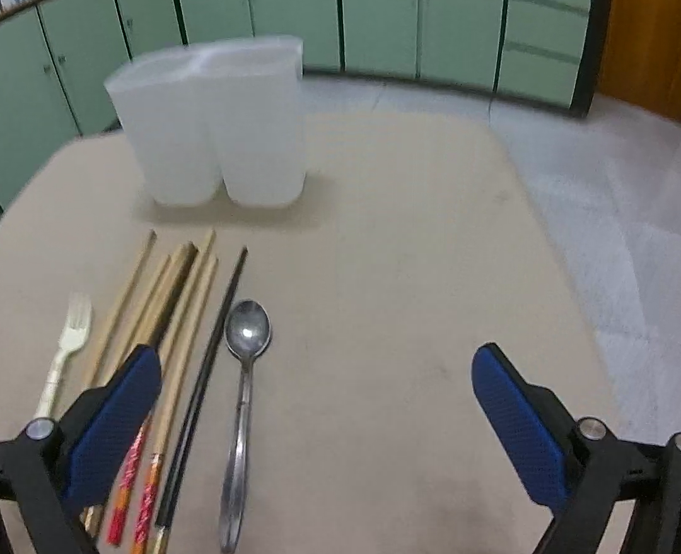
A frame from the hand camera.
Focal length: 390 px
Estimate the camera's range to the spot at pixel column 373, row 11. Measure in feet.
4.7 ft
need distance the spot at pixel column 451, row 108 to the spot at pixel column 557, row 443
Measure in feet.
5.5 ft
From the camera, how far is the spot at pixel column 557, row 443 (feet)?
0.2 ft
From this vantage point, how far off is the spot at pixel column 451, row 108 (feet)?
4.9 ft
